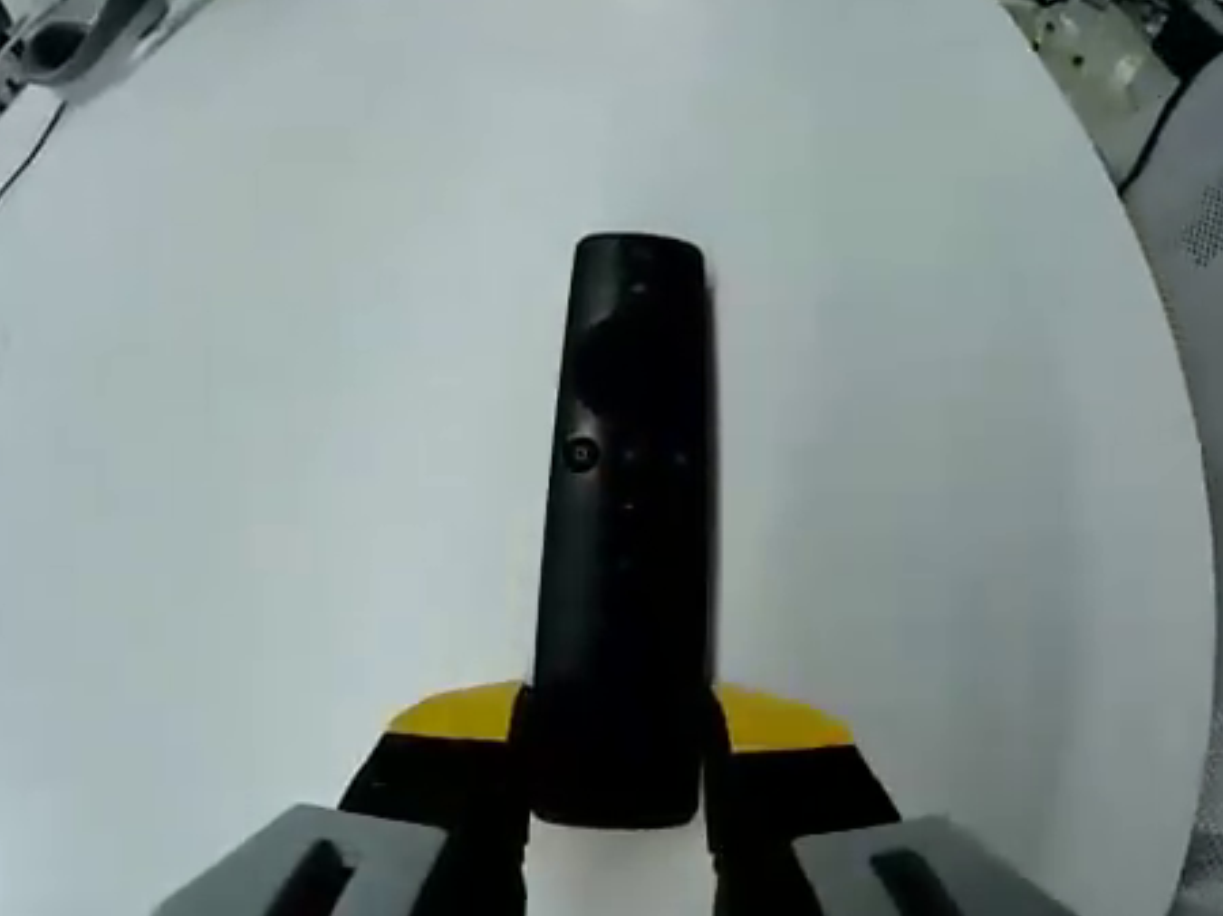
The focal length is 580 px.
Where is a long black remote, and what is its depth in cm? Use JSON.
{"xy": [612, 716], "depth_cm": 9.9}
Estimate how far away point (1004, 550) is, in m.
0.128
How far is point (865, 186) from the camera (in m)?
0.182
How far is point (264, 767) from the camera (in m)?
0.107
